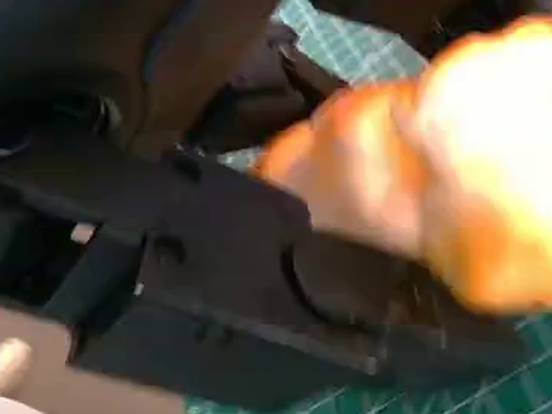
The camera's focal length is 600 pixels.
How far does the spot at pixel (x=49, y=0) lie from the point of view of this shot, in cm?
5.6 centimeters
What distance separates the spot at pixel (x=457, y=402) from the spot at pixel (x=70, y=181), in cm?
12.3 centimeters
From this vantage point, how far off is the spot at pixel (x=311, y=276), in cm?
7.7 centimeters
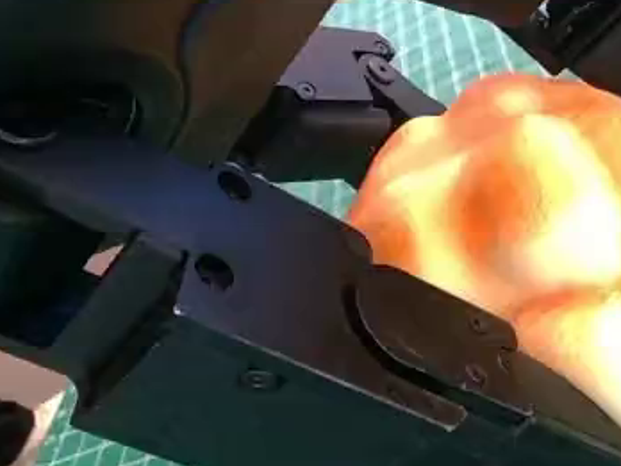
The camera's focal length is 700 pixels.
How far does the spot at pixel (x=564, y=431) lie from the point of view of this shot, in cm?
8.3 centimeters
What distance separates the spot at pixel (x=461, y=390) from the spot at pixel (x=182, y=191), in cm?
3.6 centimeters
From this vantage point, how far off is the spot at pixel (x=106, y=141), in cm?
6.8 centimeters
